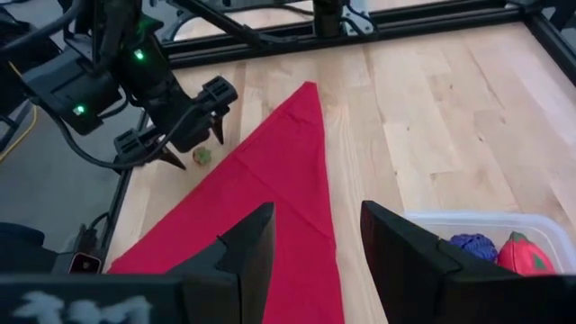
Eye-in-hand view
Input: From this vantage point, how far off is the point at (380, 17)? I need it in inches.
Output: 23.1 inches
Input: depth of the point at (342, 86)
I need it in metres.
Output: 0.522 metres
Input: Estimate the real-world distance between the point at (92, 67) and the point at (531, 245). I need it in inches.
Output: 19.4 inches
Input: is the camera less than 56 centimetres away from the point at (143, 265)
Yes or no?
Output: yes
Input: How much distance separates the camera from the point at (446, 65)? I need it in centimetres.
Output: 51.4 centimetres
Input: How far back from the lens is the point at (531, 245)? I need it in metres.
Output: 0.299 metres
